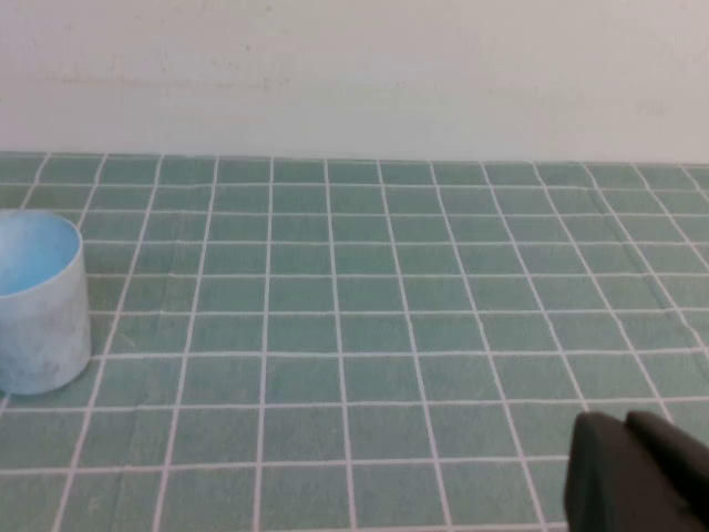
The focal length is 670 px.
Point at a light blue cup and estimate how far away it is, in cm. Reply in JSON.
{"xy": [39, 305], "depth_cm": 33.1}
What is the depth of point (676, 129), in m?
0.60
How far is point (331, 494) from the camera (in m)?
0.34
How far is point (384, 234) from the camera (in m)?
0.51
